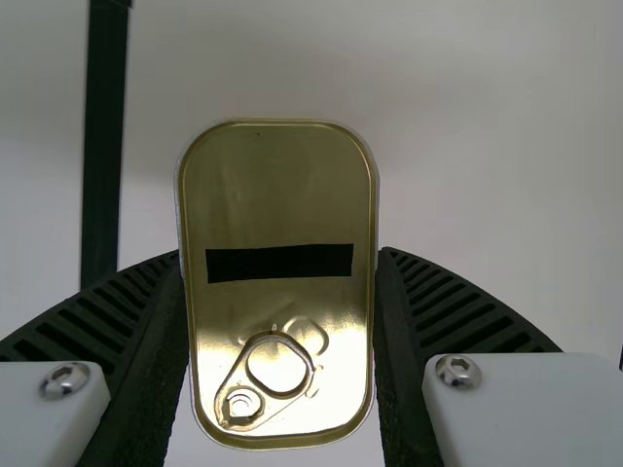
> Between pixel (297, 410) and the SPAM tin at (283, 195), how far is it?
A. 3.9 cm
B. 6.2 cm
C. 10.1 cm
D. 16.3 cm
B.
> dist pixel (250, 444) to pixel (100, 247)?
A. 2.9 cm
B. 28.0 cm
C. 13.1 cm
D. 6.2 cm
C.
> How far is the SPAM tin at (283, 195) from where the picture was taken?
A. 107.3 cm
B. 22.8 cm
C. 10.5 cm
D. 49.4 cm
C.
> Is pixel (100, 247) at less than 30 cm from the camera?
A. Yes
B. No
A.
